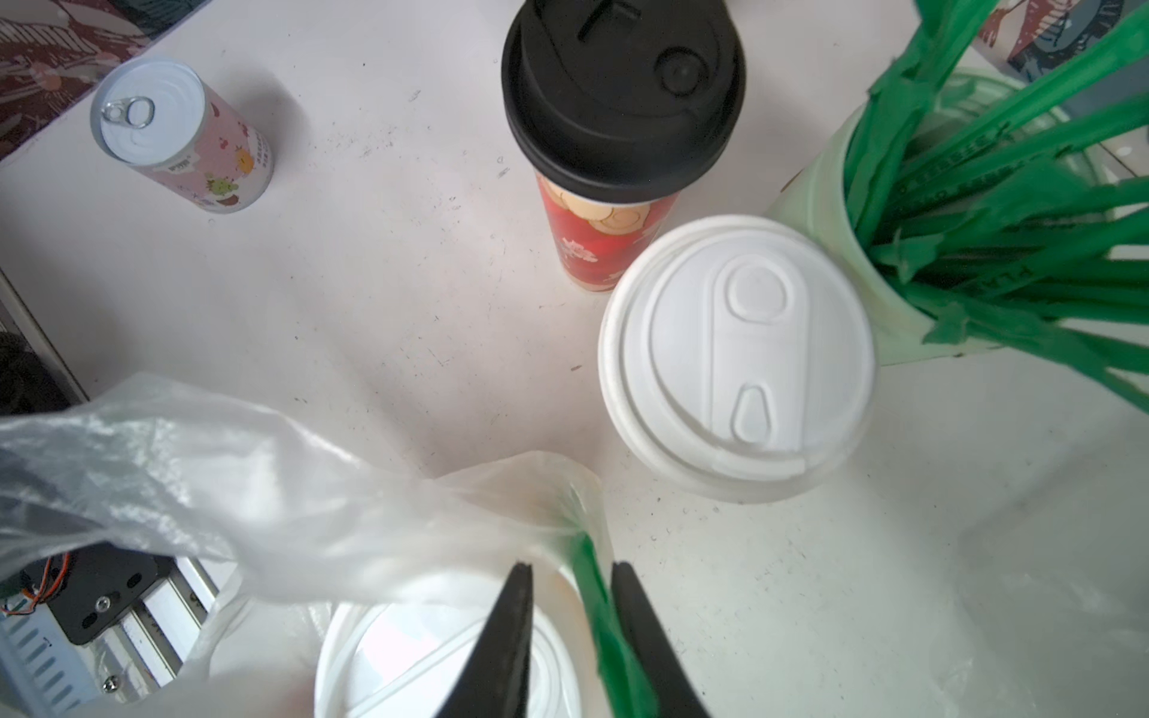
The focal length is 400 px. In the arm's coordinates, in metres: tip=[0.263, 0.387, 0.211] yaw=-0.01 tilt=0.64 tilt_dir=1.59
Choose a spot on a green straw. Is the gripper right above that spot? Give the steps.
Green straw: at (601, 614)
Going straight down, the gripper lands at: (579, 482)
Error right in the picture: about 0.006 m
Error up in the picture: about -0.004 m
Picture right, in the arm's axes = (cos(yaw), sin(yaw)) = (cos(-0.01), sin(-0.01)) = (1.000, -0.010)
Picture up, in the arm's axes = (-sin(yaw), cos(yaw)) = (0.010, 1.000)
Move = error right * picture right + error up * picture up = 0.006 * (1.000, -0.010) + (-0.004) * (0.010, 1.000) = (0.006, -0.004) m
Goal = tip + move = (0.263, 0.387) + (0.006, -0.004) = (0.269, 0.383) m
Distance to move = sqrt(0.006^2 + (-0.004)^2) = 0.007 m
Lined up (within 0.02 m)? 0.007 < 0.02, so yes
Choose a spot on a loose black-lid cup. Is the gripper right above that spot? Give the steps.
Loose black-lid cup: at (622, 93)
Going straight down, the gripper lands at: (579, 482)
Error right in the picture: about 0.015 m
Error up in the picture: about 0.135 m
Picture right, in the arm's axes = (cos(yaw), sin(yaw)) = (cos(-0.01), sin(-0.01)) = (1.000, -0.010)
Picture up, in the arm's axes = (-sin(yaw), cos(yaw)) = (0.010, 1.000)
Move = error right * picture right + error up * picture up = 0.015 * (1.000, -0.010) + 0.135 * (0.010, 1.000) = (0.016, 0.135) m
Goal = tip + move = (0.263, 0.387) + (0.016, 0.135) = (0.279, 0.522) m
Distance to move = sqrt(0.016^2 + 0.135^2) = 0.136 m
Lined up (within 0.02 m)? 0.136 >= 0.02, so no
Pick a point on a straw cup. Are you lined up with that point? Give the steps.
Straw cup: at (827, 204)
Going straight down, the gripper lands at: (579, 482)
Error right in the picture: about 0.099 m
Error up in the picture: about 0.117 m
Picture right, in the arm's axes = (cos(yaw), sin(yaw)) = (cos(-0.01), sin(-0.01)) = (1.000, -0.010)
Picture up, in the arm's axes = (-sin(yaw), cos(yaw)) = (0.010, 1.000)
Move = error right * picture right + error up * picture up = 0.099 * (1.000, -0.010) + 0.117 * (0.010, 1.000) = (0.100, 0.116) m
Goal = tip + move = (0.263, 0.387) + (0.100, 0.116) = (0.363, 0.503) m
Distance to move = sqrt(0.100^2 + 0.116^2) = 0.153 m
Lined up (within 0.02 m)? 0.153 >= 0.02, so no
